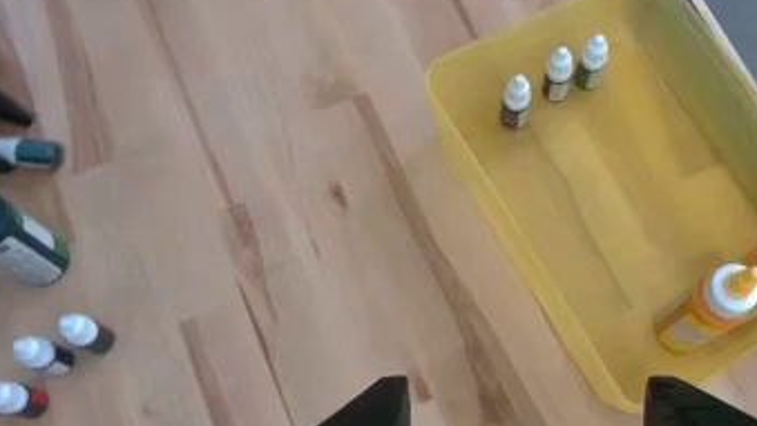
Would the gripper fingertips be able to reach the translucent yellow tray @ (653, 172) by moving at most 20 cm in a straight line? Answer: no
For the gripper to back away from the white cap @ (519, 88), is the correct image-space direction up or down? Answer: down
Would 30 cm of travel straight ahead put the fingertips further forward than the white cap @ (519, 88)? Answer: no
